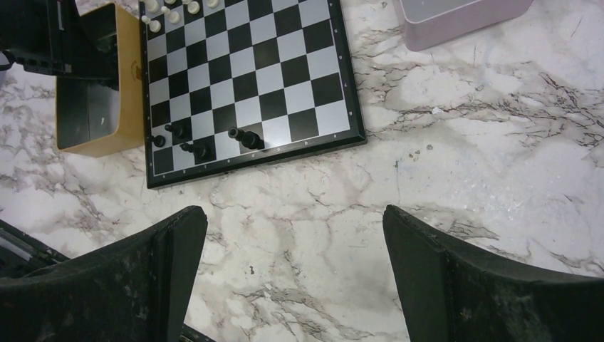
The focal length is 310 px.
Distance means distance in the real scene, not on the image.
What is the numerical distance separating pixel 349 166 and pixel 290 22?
0.179 m

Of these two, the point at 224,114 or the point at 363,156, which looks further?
the point at 224,114

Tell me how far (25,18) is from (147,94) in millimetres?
135

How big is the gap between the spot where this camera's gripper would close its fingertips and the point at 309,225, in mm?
188

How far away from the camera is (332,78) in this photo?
0.327 metres

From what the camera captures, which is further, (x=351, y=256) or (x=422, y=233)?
(x=351, y=256)

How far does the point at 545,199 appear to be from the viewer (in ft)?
0.869

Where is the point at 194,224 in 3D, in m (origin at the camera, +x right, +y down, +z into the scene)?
(-0.048, 0.022, 0.135)

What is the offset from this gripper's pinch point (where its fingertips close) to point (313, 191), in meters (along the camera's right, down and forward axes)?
(0.016, 0.001, 0.186)

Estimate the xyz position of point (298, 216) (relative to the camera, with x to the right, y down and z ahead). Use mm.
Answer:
(-5, 47, 338)

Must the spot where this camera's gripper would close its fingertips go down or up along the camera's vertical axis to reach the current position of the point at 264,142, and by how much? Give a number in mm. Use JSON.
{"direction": "up", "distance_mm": 53}

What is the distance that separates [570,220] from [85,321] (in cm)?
33.3

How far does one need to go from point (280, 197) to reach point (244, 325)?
0.148 meters

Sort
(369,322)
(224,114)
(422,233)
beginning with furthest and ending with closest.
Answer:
(224,114) > (369,322) > (422,233)

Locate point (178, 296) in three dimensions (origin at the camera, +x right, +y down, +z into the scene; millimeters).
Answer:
(-48, 47, 117)

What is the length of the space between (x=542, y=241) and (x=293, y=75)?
0.285 m

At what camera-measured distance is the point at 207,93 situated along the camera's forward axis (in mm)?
378

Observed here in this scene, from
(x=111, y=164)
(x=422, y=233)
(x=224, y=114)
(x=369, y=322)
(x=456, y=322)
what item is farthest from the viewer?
(x=111, y=164)

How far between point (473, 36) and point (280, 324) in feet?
1.162

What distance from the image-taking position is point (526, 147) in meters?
0.274

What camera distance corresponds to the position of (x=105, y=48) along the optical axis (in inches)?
18.20

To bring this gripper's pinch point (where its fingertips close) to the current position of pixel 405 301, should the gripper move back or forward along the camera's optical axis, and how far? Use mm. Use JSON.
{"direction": "back", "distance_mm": 32}

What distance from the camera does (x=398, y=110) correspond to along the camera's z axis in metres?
0.316

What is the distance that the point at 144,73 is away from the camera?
16.51 inches

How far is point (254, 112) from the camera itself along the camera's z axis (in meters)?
0.353

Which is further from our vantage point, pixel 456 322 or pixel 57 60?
pixel 57 60

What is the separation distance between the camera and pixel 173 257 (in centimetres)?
11.2
